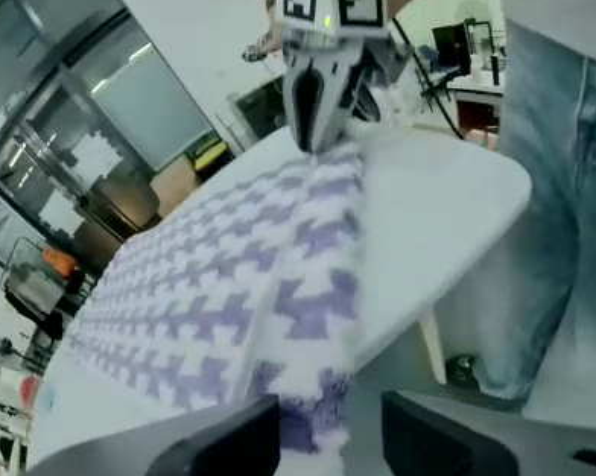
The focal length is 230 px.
- Please tell me whether point 199,149 or point 481,437 is farther from the camera.
- point 199,149
- does point 251,120 sit closer to the lens than point 175,117 does
- yes
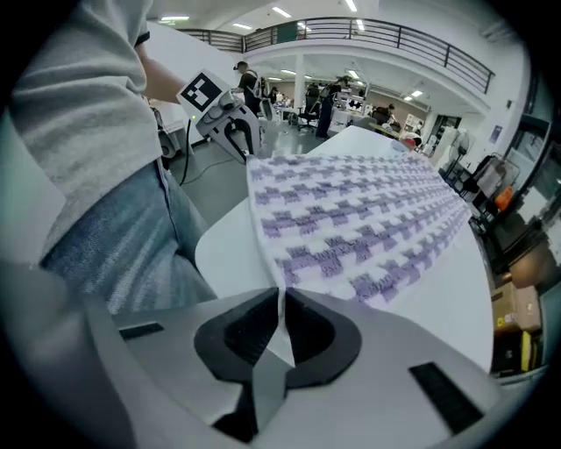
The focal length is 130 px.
- Please tell me whether point 363,118 or point 306,268 is farther from the camera.
- point 363,118
- does point 225,128 sit closer to the lens than point 366,236 does
- no
